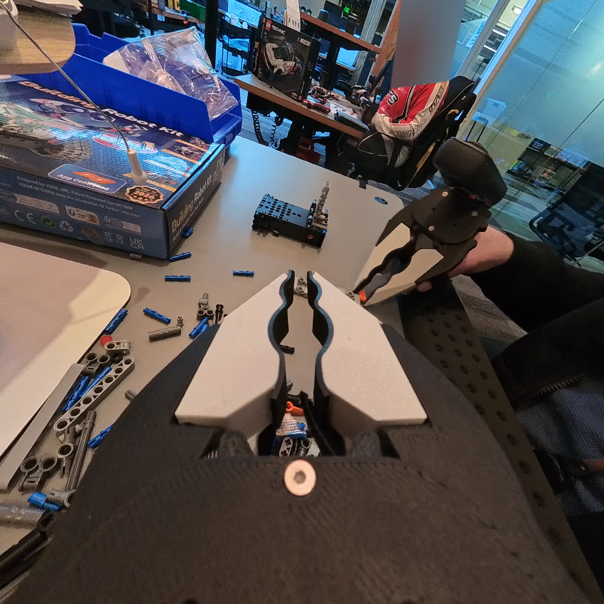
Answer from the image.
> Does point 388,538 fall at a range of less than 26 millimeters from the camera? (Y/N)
N
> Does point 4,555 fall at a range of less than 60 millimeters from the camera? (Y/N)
N
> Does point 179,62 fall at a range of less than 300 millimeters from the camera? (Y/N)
N
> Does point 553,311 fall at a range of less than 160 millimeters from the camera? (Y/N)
N
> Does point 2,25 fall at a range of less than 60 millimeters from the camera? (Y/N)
N
